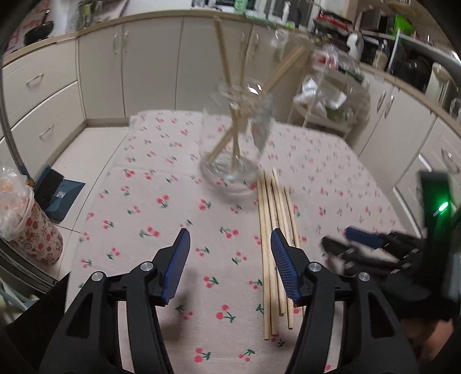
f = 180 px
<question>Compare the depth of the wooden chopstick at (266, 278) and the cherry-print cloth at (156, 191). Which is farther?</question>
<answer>cherry-print cloth</answer>
